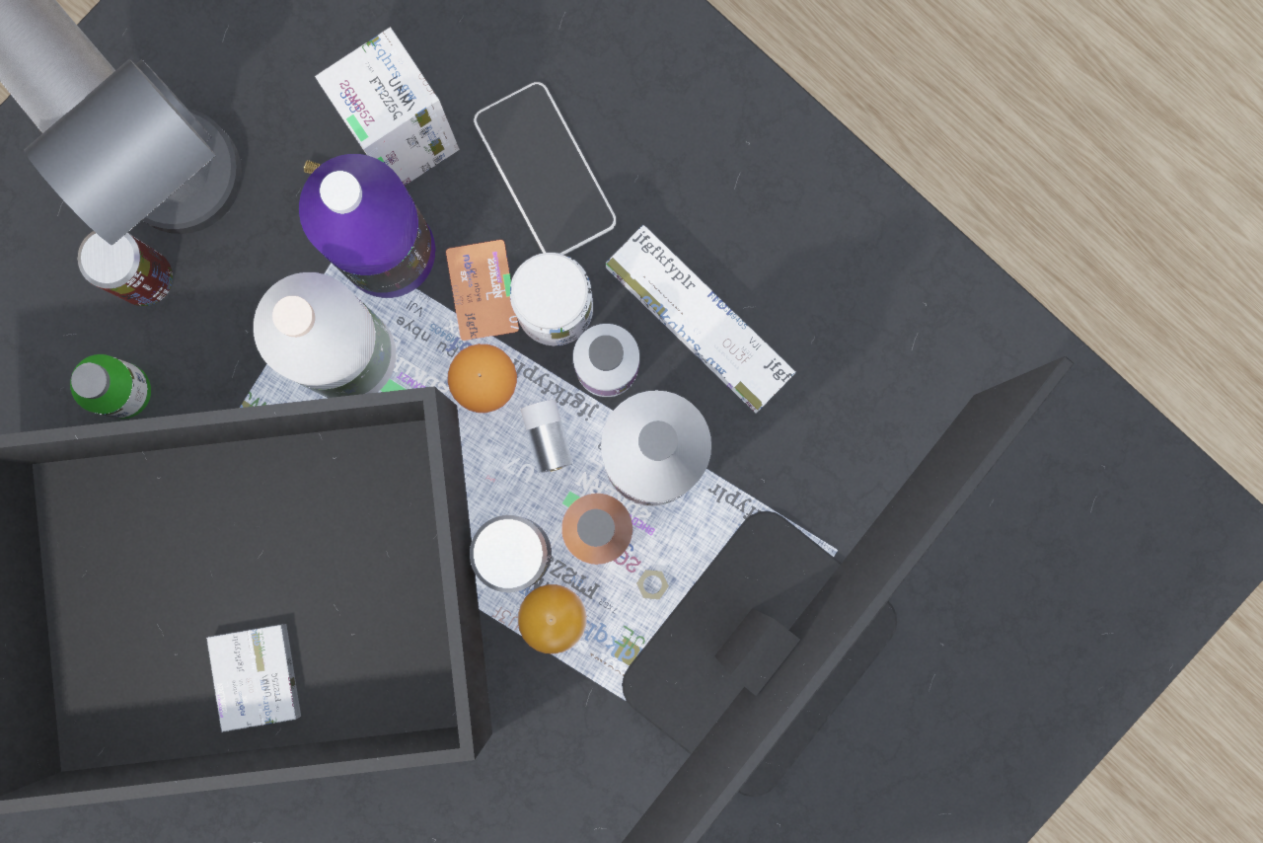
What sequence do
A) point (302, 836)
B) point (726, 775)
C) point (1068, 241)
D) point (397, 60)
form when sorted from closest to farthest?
1. point (726, 775)
2. point (397, 60)
3. point (302, 836)
4. point (1068, 241)

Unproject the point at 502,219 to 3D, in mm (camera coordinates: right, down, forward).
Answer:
(-119, -186, 1841)

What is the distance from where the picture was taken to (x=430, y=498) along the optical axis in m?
1.820

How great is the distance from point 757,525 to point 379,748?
397mm

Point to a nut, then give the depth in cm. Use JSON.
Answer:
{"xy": [660, 591], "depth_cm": 180.5}

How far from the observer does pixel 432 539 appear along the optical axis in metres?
1.817

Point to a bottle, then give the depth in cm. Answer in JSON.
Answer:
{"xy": [367, 225], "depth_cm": 156.8}

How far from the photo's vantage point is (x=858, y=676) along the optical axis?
180.5 centimetres

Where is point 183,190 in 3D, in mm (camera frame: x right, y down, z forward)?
(-397, -205, 1769)

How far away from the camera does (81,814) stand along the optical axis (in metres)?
1.805

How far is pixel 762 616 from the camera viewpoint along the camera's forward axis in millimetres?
1656

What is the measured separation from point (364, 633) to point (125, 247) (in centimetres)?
40.4

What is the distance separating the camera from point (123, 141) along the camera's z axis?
130.1cm

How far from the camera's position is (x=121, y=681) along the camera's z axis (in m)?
1.808

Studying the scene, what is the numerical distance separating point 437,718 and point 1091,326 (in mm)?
1271

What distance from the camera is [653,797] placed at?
1809 millimetres

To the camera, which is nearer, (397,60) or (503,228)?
(397,60)

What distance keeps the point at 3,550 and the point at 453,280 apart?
1.511 feet
